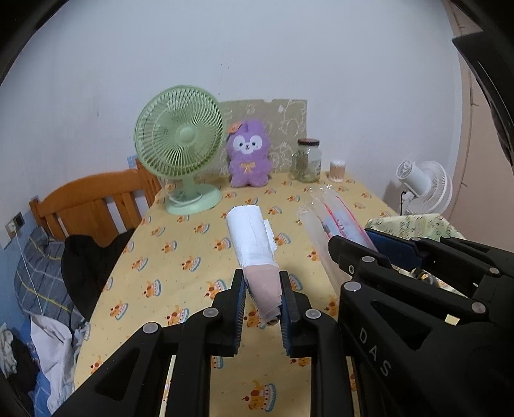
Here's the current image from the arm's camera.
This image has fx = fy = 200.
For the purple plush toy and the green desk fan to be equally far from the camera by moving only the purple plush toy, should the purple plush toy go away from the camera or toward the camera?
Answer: toward the camera
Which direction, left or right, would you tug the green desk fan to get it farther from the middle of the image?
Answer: left
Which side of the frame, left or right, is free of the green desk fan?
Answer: right
